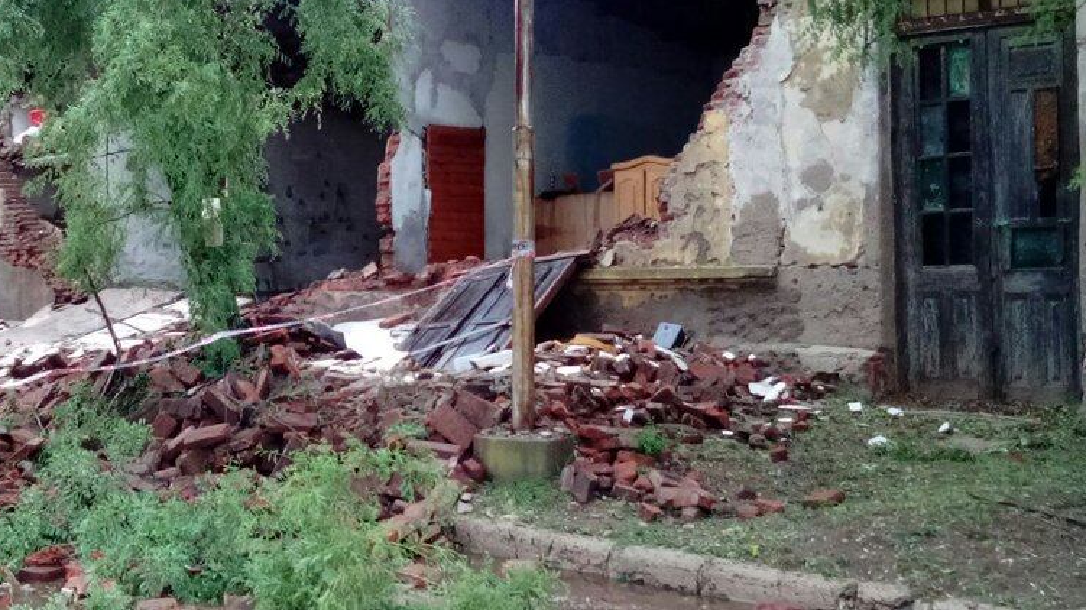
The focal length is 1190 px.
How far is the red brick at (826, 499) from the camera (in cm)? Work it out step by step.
Endpoints: (801, 501), (845, 495)
Real size ≈ 24.4 cm
Size in pixels = √((845 - 801)² + (501 - 495)²) = 44 px
Depth = focal length · real size / size in pixels = 1190 · 24.4 / 44 = 659.9 cm
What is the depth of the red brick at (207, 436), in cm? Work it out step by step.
Endpoints: (181, 442), (233, 431)
Real size ≈ 34.9 cm
Size in pixels = √((233 - 181)² + (442 - 431)²) = 53 px
Depth = focal length · real size / size in pixels = 1190 · 34.9 / 53 = 783.6 cm
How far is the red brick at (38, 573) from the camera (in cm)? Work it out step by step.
Endpoints: (16, 574), (66, 574)
Real size ≈ 24.3 cm
Size in pixels = 66 - 16 = 50 px
Depth = focal length · real size / size in pixels = 1190 · 24.3 / 50 = 578.3 cm
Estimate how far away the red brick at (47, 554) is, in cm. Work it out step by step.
Endpoints: (24, 557), (72, 555)
Real size ≈ 24.3 cm
Size in pixels = √((72 - 24)² + (557 - 555)²) = 48 px
Depth = focal length · real size / size in pixels = 1190 · 24.3 / 48 = 602.4 cm
